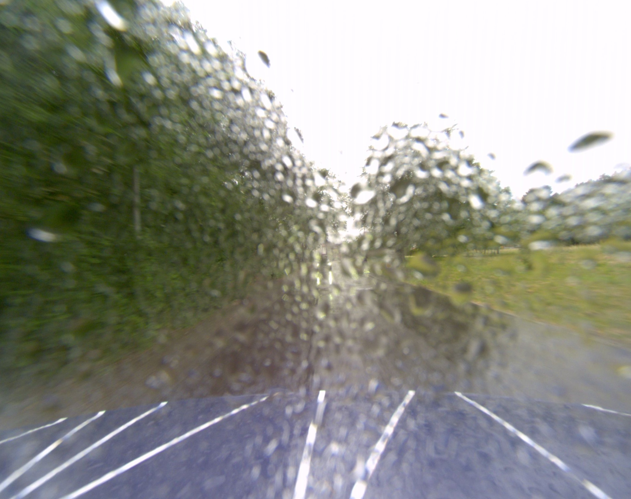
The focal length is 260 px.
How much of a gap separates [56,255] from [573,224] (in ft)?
255

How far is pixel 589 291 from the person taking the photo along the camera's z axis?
250 inches

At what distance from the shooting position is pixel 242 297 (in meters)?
8.99

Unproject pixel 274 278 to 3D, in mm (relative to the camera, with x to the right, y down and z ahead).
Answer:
(-2390, 1725, 15512)

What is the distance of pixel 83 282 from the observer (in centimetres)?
374

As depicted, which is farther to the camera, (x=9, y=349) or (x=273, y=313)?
(x=273, y=313)

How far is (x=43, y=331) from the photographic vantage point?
2853 mm

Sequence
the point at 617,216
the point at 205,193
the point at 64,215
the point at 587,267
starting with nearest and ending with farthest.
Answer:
1. the point at 64,215
2. the point at 205,193
3. the point at 587,267
4. the point at 617,216

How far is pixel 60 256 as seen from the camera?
267 centimetres

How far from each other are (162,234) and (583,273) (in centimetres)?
1300

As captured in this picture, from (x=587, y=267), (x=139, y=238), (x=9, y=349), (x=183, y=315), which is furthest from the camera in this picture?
(x=587, y=267)

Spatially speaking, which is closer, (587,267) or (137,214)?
(137,214)

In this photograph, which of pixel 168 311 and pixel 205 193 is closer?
pixel 168 311

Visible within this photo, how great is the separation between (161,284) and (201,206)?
2331mm

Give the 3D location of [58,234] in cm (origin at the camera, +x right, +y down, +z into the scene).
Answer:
(-324, -19, 345)

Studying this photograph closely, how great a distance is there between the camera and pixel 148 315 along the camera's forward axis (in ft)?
15.8

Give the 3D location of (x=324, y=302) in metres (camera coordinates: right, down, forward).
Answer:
(0.31, 1.90, 9.35)

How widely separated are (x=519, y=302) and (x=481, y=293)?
1876 mm

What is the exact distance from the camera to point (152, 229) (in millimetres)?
5132

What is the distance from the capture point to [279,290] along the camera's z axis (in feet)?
40.8

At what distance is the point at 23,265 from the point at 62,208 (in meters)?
0.74

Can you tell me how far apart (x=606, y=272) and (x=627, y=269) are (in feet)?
2.76

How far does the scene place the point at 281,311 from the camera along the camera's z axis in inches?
325
